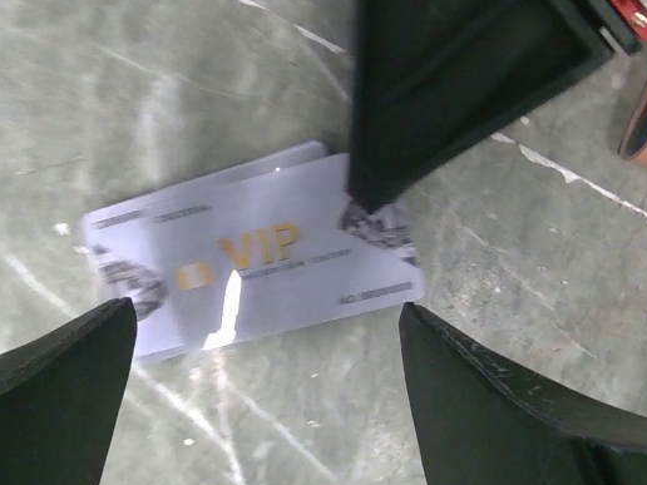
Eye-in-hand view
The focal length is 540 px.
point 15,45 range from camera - 18.2 cm.
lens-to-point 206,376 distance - 20.4 cm.
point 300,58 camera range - 18.4 cm.
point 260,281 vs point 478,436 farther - Point 260,281.
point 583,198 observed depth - 19.3 cm.
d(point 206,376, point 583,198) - 15.0 cm.
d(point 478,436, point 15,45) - 19.0 cm.
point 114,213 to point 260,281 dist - 5.5 cm.
